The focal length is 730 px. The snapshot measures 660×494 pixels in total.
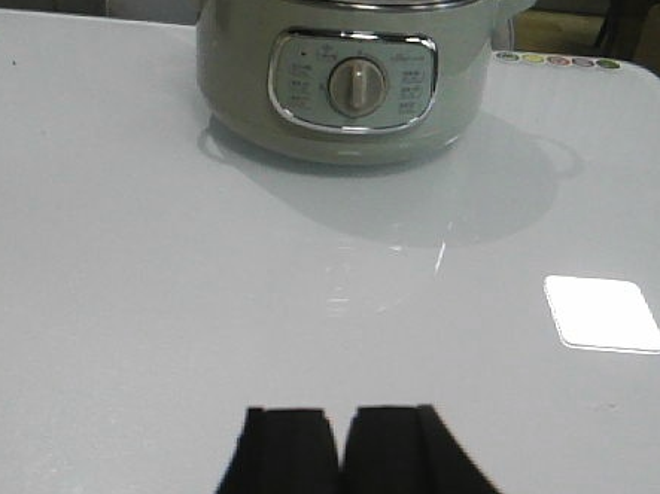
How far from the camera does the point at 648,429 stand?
39.3 cm

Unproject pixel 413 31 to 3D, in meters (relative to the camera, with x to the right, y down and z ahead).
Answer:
(0.057, -0.148, 0.510)

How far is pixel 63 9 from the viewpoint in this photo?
4.727 ft

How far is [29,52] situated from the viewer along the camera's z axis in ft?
2.38

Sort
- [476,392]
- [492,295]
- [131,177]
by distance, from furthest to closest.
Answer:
[131,177] > [492,295] > [476,392]

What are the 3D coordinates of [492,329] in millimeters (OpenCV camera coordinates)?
(99, 50, 445)

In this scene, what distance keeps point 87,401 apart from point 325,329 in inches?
5.44

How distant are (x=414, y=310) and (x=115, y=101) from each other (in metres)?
0.36

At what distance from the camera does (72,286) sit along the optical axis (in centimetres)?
45.3

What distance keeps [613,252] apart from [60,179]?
1.338 feet

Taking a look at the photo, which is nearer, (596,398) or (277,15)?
(596,398)

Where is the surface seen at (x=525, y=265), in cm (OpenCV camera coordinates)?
(13.5, 1.3, 50.6)

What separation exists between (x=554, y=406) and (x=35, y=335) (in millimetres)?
292

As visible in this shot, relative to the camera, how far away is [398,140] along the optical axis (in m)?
0.55

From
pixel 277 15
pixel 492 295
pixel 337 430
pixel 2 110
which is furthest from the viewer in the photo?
pixel 2 110

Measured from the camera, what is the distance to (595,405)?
1.320 feet

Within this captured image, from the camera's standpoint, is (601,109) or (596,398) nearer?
(596,398)

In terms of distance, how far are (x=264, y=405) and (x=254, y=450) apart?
0.29 meters

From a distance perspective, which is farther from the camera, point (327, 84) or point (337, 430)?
point (327, 84)

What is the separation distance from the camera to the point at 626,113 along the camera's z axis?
2.386 ft

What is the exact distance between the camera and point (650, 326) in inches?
18.25

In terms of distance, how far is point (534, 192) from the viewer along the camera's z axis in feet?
1.93

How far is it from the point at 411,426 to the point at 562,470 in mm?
289
